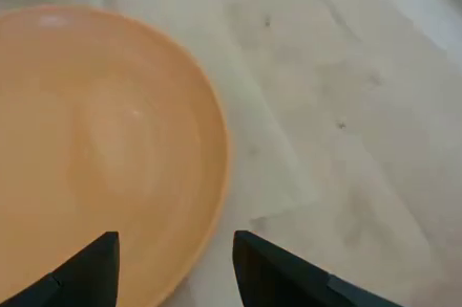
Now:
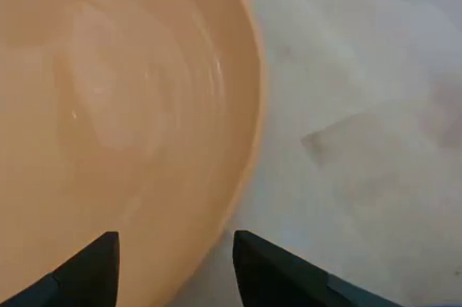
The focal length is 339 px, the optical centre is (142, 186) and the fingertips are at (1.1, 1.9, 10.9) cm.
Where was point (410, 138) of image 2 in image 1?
[326, 233]
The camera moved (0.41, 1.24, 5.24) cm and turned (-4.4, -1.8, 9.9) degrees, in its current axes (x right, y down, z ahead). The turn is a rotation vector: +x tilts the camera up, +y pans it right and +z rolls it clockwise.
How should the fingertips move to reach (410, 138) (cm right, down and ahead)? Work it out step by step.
Same point in image 1: (326, 233)
Lens distortion: small
Corrected for the turn = (326, 233) rotated by (4.4, 1.8, -9.9) degrees = (342, 174)
Shift in x = 342 - 410 = -68 px
Pixels from centre = 342 - 142 = 200 px
Depth = (focal length * move right - pixels from centre * move ahead) / shift = (339 * 0.41 - 200 * 5.24) / (-68) = (138.99 - 1048) / (-68) = -909.01 / (-68) = 13.4 cm
Right of the camera = (x - centre x) * depth / focal length = (410 - 142) * 13.4 / 339 = 10.6 cm
Down from the camera = (y - centre y) * depth / focal length = (138 - 186) * 13.4 / 339 = -1.9 cm
Offset = (right, down, depth) - fingertips = (10.6, -1.9, 13.4) - (1.1, 1.9, 10.9) = (9.5, -3.8, 2.5) cm
Between the fingers? no
